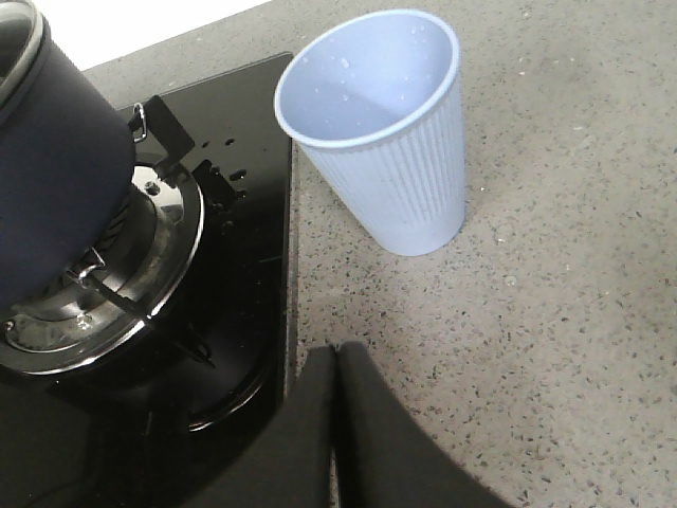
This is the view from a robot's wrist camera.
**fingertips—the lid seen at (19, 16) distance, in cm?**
29.1

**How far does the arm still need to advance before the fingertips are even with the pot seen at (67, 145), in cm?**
16.3

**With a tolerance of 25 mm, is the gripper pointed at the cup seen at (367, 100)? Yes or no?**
No.

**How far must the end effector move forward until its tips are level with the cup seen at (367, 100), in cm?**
18.6

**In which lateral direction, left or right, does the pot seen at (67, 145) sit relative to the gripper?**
left

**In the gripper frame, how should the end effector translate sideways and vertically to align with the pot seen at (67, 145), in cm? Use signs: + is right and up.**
-13.5, 2.5

